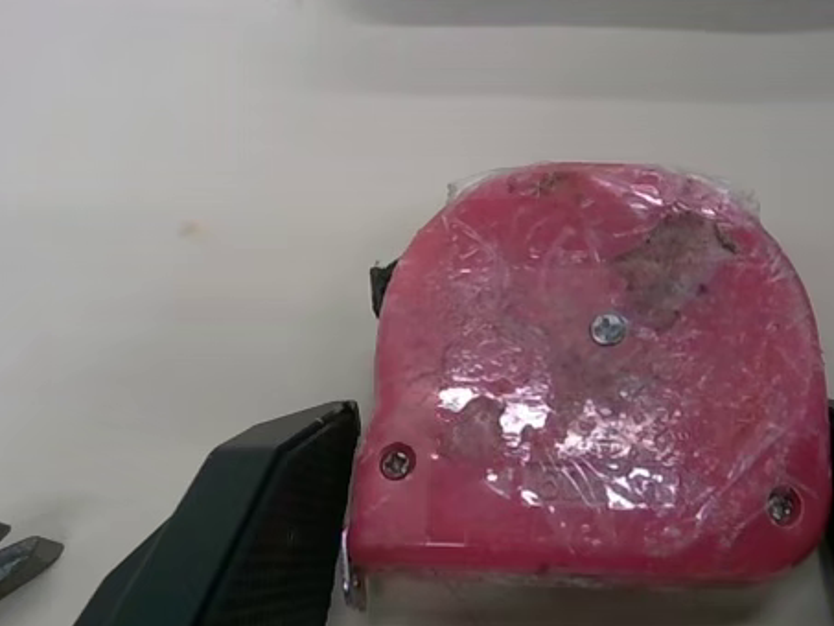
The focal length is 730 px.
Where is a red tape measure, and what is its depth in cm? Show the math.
Location: (595, 402)
Edge pixels: (376, 365), (823, 379)
Size in pixels = sqrt((823 - 376)**2 + (379 - 365)**2) = 447 px
Physical size ~ 5.4 cm
Distance from the camera = focal length * physical size / size in pixels = 730 * 5.4 / 447 = 8.8 cm
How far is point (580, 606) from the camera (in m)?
0.089
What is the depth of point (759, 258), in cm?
9.3
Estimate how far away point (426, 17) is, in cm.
14.1
